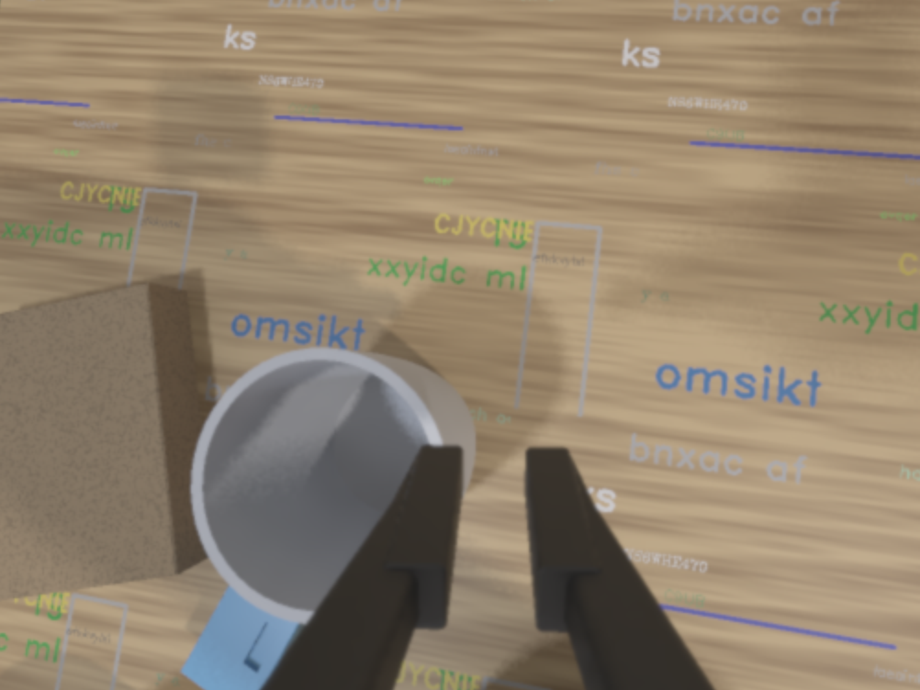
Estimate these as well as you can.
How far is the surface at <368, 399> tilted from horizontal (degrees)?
0
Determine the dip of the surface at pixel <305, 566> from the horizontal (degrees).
89
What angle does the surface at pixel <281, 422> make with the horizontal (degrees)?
87
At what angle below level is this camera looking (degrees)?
79
